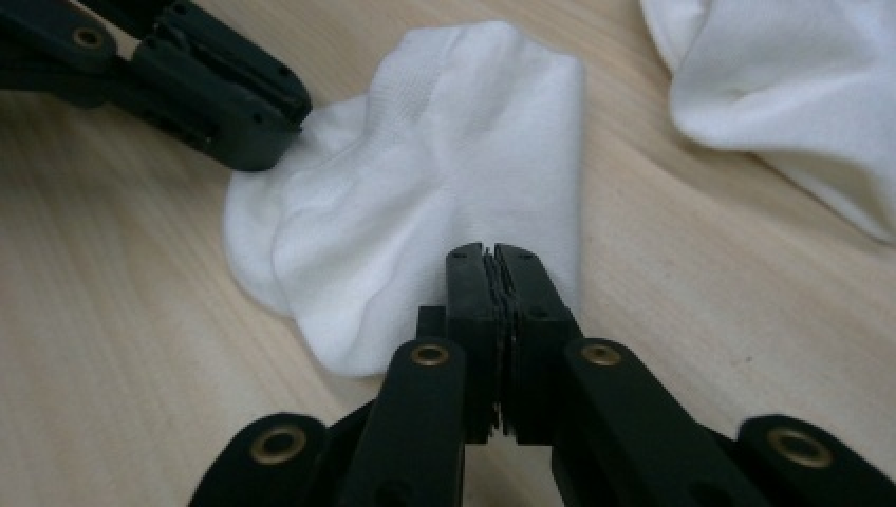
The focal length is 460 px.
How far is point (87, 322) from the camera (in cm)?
12.8
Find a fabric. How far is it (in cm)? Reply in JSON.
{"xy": [427, 167], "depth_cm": 10.8}
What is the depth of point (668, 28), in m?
0.136
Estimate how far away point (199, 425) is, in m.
0.114
